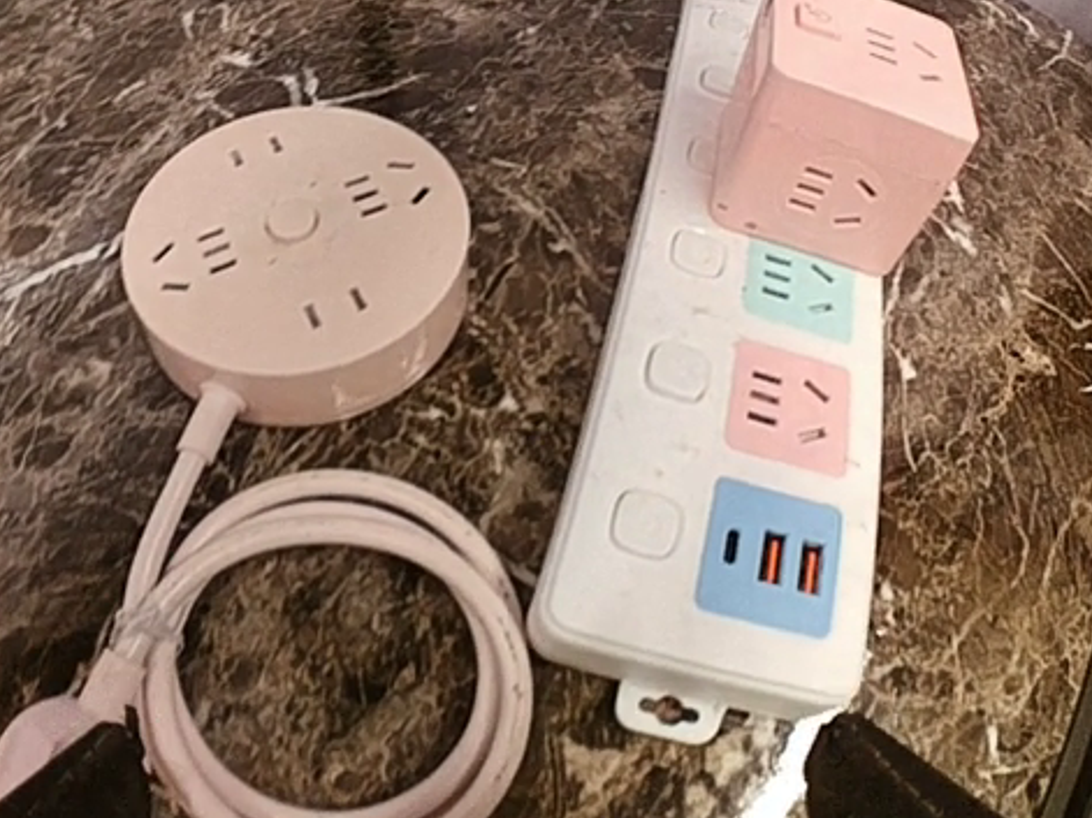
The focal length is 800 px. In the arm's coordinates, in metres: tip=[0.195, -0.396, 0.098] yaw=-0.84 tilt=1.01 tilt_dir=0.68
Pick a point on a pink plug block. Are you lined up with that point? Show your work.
Pink plug block: pixel (847, 121)
Going straight down, the gripper lands at: (462, 796)
Error right in the image ≈ 0.094 m
Error up in the image ≈ 0.140 m
Image right, in the arm's axes = (cos(yaw), sin(yaw)) = (cos(-0.84), sin(-0.84)) = (0.667, -0.745)
Image up, in the arm's axes = (-sin(yaw), cos(yaw)) = (0.745, 0.667)
Move = error right * image right + error up * image up = 0.094 * (0.667, -0.745) + 0.140 * (0.745, 0.667) = (0.167, 0.023) m
Target = tip + move = (0.195, -0.396) + (0.167, 0.023) = (0.362, -0.373) m
Distance to move = sqrt(0.167^2 + 0.023^2) = 0.169 m
Lined up (within 0.02 m)? 0.169 >= 0.02, so no
